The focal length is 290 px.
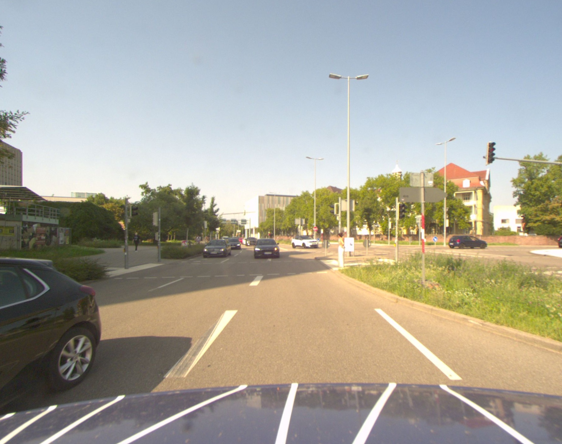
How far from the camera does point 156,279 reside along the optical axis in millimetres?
12285

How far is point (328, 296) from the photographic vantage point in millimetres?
7696

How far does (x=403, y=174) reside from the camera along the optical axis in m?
78.0

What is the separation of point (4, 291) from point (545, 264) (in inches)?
778

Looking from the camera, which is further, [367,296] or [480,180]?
[480,180]

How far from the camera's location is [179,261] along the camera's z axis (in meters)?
20.2

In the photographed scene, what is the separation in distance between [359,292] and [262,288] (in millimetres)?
3047

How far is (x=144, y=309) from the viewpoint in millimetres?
7079

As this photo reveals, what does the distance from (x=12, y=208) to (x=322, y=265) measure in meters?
20.5

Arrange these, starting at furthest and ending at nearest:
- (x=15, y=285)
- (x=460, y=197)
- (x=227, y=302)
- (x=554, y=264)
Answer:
1. (x=460, y=197)
2. (x=554, y=264)
3. (x=227, y=302)
4. (x=15, y=285)

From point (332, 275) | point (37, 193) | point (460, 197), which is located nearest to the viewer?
point (332, 275)

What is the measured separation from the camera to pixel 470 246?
95.3 feet

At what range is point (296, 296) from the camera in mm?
7828

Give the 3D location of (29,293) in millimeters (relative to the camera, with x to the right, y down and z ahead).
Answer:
(-2409, 691, 2862)

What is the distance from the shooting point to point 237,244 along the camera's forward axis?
37402mm

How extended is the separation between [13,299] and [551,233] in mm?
87795

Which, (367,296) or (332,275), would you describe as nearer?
(367,296)

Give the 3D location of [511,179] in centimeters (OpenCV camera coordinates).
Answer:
(5952, -1074, 7240)

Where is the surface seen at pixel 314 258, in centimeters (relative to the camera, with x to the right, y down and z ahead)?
(238, 263, 2048)

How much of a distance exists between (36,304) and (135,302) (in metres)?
5.42

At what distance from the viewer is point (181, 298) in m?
8.24

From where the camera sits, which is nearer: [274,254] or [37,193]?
[274,254]

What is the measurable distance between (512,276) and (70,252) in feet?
80.4
